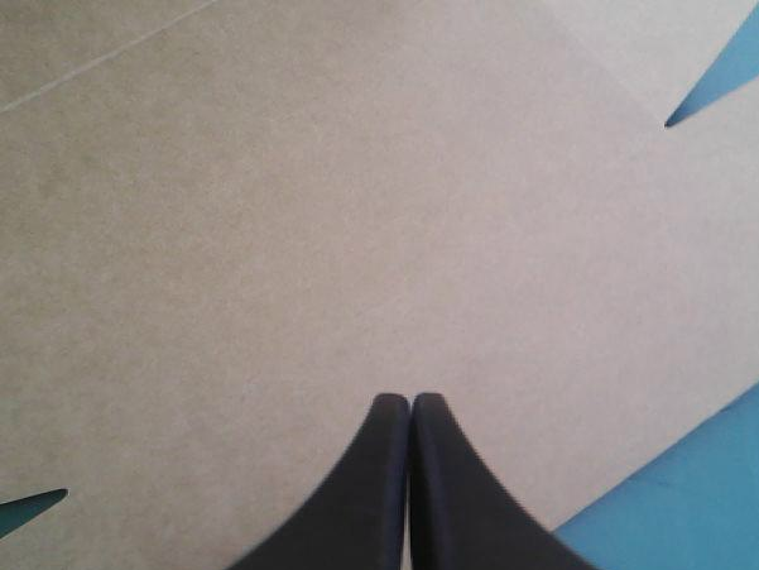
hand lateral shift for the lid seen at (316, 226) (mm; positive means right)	-40
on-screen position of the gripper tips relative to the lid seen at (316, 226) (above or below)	below
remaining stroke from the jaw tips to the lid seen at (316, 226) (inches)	6
